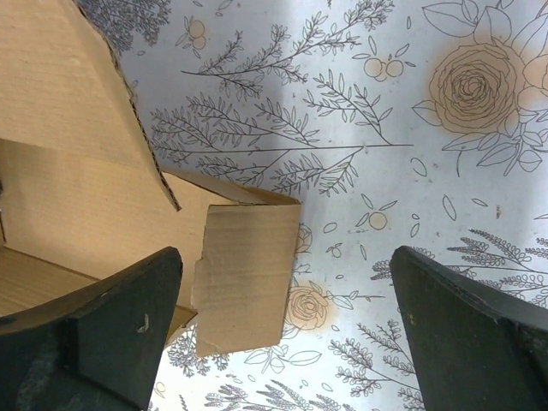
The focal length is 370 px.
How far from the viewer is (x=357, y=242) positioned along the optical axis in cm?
19.5

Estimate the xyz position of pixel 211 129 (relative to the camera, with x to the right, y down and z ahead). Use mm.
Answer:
(-37, -45, 220)

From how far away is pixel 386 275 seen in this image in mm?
192

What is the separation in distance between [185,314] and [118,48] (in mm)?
171

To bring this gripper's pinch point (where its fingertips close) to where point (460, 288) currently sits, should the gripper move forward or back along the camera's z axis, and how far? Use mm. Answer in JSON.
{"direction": "back", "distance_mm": 55}

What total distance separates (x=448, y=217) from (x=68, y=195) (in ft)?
0.767

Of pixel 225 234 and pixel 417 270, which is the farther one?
pixel 225 234

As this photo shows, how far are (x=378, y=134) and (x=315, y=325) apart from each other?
11.1cm

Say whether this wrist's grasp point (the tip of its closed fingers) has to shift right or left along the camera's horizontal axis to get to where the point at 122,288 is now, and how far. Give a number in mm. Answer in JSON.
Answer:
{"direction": "left", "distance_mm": 45}

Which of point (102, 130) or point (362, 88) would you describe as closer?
point (102, 130)

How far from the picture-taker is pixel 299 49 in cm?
19.6

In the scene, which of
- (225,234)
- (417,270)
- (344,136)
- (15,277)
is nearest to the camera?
(417,270)

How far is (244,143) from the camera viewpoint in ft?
0.698

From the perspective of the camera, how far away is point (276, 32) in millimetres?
199

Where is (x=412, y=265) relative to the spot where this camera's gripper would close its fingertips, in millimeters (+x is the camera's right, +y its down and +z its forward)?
(42, 0, -25)

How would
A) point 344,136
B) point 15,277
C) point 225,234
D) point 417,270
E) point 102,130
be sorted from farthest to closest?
point 15,277, point 344,136, point 225,234, point 102,130, point 417,270

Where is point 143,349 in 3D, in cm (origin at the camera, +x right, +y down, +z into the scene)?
(-3.9, 4.4, 11.2)

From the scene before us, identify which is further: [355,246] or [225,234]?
[355,246]

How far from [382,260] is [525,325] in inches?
4.90

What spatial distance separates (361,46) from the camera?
18.4cm

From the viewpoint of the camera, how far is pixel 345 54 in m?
0.188

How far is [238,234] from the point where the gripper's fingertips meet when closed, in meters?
0.035

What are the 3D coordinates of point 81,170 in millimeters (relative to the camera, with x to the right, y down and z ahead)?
(-123, -22, 240)

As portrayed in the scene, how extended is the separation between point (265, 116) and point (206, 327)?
11.5 centimetres

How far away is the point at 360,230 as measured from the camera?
0.194 meters

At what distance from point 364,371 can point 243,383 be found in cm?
7.7

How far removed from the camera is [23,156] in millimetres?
256
